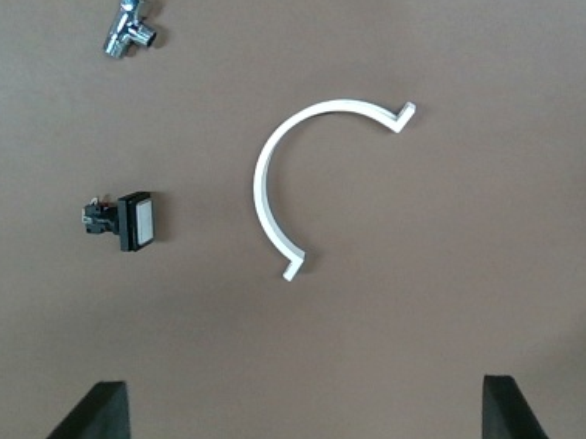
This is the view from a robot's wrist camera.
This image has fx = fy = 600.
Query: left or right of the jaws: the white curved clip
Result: right
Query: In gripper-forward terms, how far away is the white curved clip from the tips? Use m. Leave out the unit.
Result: 0.374
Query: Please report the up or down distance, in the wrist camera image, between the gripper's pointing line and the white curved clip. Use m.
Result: up: 0.067
